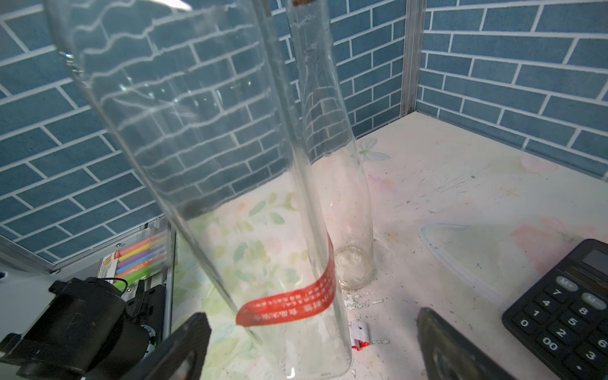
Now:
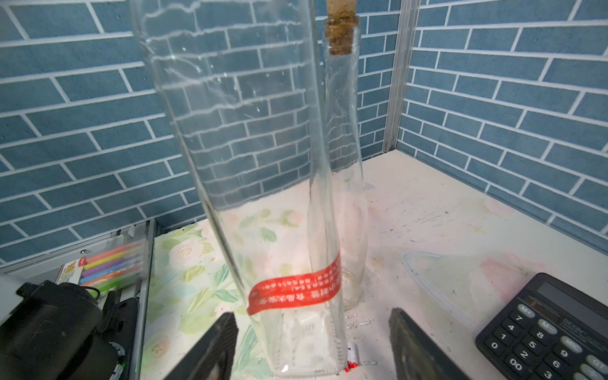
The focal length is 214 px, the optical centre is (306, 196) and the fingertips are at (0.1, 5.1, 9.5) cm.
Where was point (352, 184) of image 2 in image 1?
[351, 161]
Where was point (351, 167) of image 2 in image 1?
[345, 147]
